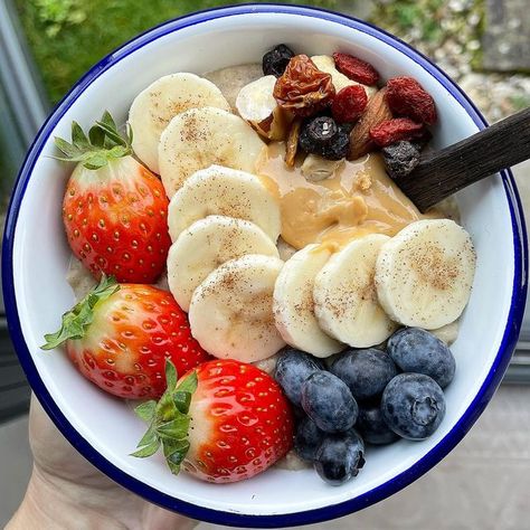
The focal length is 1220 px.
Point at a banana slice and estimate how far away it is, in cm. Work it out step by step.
Location: (352, 295)
Opposite edges: (351, 242), (352, 346)
Size in pixels = √((352 − 351)² + (346 − 242)²) = 104 px
Real size ≈ 2.9 cm
Depth = focal length × real size / size in pixels = 1220 × 2.9 / 104 = 34.0 cm
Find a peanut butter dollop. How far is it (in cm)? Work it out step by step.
Location: (334, 200)
Opposite edges: (256, 173), (437, 216)
Size in pixels = √((437 − 256)² + (216 − 173)²) = 186 px
Real size ≈ 5.3 cm
Depth = focal length × real size / size in pixels = 1220 × 5.3 / 186 = 34.8 cm
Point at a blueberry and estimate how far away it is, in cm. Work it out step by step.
Location: (422, 355)
Opposite edges: (390, 337), (454, 374)
Size in pixels = √((454 − 390)² + (374 − 337)²) = 74 px
Real size ≈ 2.0 cm
Depth = focal length × real size / size in pixels = 1220 × 2.0 / 74 = 33.0 cm
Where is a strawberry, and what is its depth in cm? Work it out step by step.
Location: (113, 206)
Opposite edges: (75, 123), (138, 282)
Size in pixels = √((138 − 75)² + (282 − 123)²) = 171 px
Real size ≈ 4.8 cm
Depth = focal length × real size / size in pixels = 1220 × 4.8 / 171 = 34.2 cm
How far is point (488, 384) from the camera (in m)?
0.33
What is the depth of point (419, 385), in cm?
32.5
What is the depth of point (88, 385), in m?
0.35
